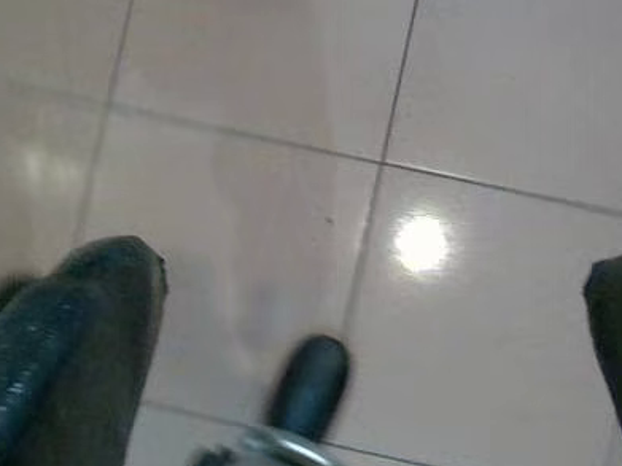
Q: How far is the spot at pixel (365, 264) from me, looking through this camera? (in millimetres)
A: About 643 millimetres.
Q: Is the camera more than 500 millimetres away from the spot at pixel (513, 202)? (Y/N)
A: Y.
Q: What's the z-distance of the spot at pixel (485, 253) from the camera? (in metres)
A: About 0.64 metres.
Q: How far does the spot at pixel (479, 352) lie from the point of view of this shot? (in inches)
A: About 25 inches.
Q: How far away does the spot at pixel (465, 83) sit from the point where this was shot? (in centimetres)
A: About 65 centimetres.
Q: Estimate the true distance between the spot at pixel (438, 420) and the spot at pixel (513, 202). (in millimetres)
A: About 228 millimetres.
